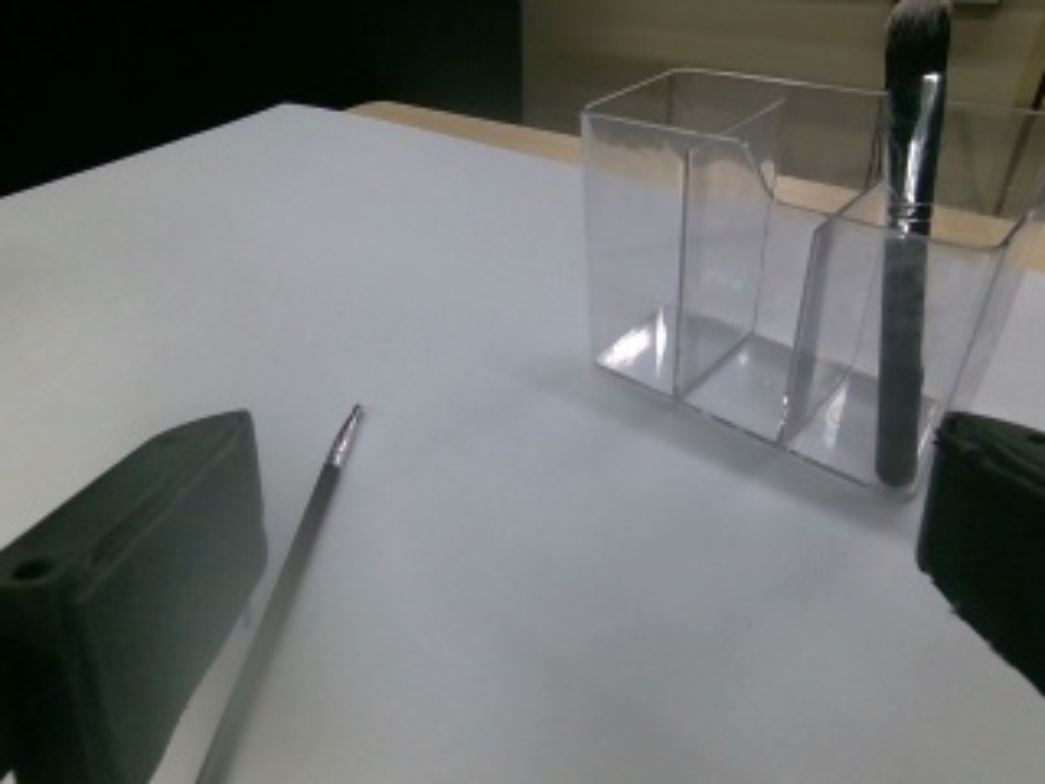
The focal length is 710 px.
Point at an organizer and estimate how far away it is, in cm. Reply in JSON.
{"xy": [739, 236], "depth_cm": 20.6}
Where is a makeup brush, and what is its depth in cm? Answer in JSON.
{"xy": [906, 161], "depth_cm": 20.4}
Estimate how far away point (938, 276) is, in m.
0.173
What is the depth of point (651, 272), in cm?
23.8
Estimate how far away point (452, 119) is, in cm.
64.0
